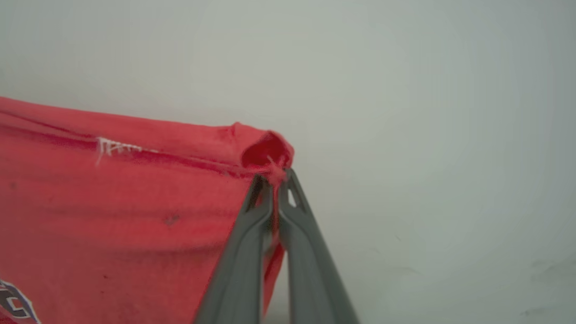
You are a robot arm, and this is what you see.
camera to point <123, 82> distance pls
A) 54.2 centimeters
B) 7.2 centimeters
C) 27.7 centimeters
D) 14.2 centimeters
C
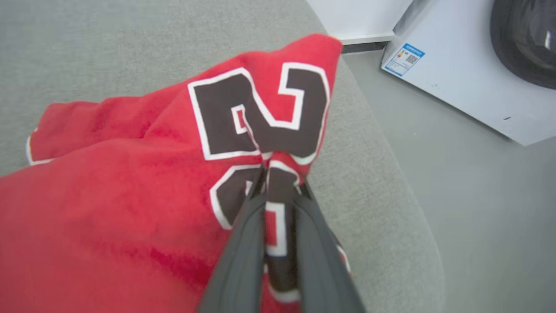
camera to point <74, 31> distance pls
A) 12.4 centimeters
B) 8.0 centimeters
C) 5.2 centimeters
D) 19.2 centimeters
D
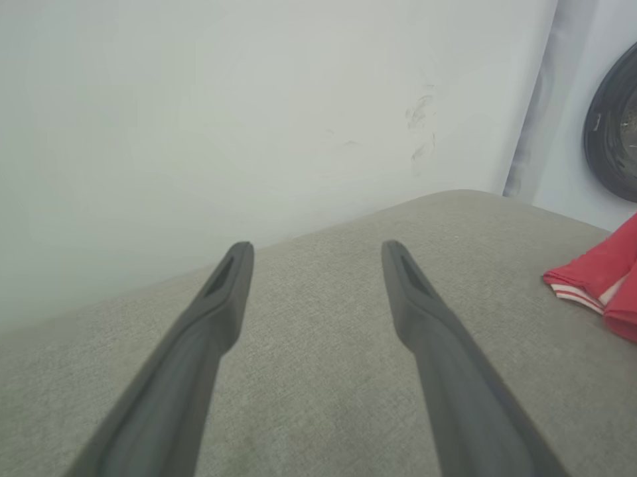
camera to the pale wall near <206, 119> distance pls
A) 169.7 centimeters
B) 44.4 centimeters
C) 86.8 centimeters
B
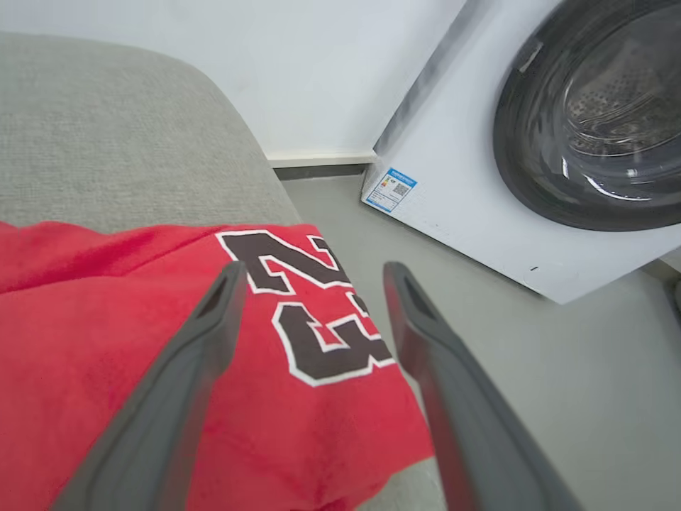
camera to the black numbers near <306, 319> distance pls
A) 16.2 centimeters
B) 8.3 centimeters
A
